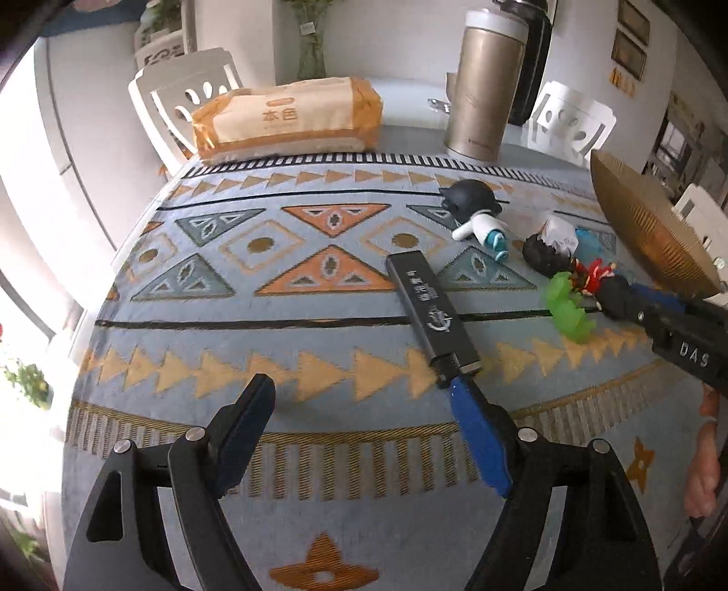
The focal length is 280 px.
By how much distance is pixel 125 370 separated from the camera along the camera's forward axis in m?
0.118

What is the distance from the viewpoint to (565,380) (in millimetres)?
129

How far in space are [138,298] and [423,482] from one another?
20.3cm

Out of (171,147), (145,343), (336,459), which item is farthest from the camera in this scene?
(171,147)

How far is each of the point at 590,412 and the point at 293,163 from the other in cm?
32.4

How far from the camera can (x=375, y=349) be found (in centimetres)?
13.9

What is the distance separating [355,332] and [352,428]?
0.049m

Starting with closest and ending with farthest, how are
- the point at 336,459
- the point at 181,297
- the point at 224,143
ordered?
the point at 336,459, the point at 181,297, the point at 224,143

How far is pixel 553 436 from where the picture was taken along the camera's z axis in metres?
0.110

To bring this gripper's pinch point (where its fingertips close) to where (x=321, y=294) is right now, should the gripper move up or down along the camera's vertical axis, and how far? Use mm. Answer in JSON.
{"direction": "up", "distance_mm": 40}

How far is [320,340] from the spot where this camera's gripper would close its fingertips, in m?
0.028

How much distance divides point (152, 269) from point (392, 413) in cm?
19.0

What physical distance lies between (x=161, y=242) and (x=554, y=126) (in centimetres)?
104.9

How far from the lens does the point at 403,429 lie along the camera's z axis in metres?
0.115

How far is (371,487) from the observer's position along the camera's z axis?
0.099 metres

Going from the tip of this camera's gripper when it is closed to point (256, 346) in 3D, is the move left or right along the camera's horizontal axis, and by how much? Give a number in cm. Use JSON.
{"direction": "left", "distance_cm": 5.4}

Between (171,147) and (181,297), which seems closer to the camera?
(181,297)

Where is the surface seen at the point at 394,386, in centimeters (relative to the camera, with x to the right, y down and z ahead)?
(1.6, 3.9, 12.8)

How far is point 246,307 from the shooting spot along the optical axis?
150mm

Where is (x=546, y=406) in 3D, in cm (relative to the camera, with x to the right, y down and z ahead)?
(10.0, 5.6, 12.0)

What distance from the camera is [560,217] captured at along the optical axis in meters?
0.235

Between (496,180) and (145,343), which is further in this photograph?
(496,180)

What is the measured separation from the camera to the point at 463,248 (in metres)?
0.188

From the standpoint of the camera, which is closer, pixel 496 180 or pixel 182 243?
pixel 182 243

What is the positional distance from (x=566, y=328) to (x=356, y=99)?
25.7 cm

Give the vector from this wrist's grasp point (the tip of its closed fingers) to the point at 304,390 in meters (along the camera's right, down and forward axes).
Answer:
(-0.026, 0.006, -0.006)

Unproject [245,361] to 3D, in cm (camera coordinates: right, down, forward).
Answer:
(-5.8, 2.9, 13.1)
